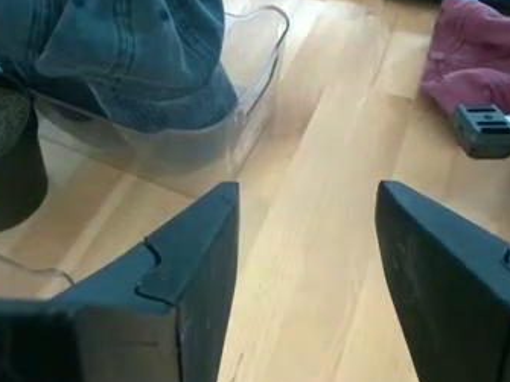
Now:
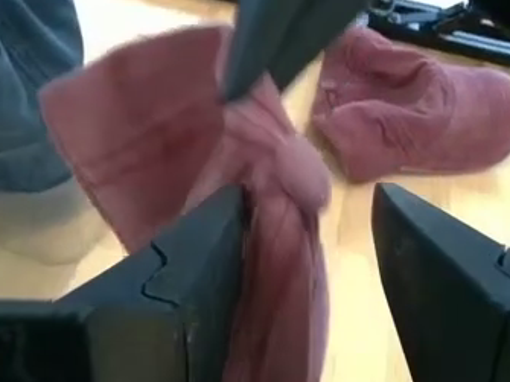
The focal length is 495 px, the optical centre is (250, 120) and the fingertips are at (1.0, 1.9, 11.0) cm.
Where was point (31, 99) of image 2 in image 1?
[187, 58]
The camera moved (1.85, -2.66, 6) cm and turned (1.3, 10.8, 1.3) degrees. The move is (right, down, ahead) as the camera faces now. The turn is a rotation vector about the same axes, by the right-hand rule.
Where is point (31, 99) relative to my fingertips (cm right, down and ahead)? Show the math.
Same point in image 1: (187, 58)
Lens distortion: small
With the camera's turn undone = (187, 58) rotated by (-1.3, -10.8, -1.3) degrees = (88, 70)
Disparity in x = 88 − 31 = 57 px
Pixels from centre = 88 − 250 = -162 px
Depth = (focal length × move right − pixels from centre × move ahead) / disparity = (495 × 1.85 − (-162) × 6) / 57 = (915.75 − (-972)) / 57 = 1887.75 / 57 = 33.1 cm
Right of the camera = (x − centre x) × depth / focal length = (31 − 250) × 33.1 / 495 = -14.6 cm
Down from the camera = (y − centre y) × depth / focal length = (99 − 120) × 33.1 / 495 = -1.4 cm
Offset = (right, down, depth) − fingertips = (-14.6, -1.4, 33.1) − (1.0, 1.9, 11.0) = (-15.6, -3.3, 22.1) cm
Would closing now pinch that exact spot? no
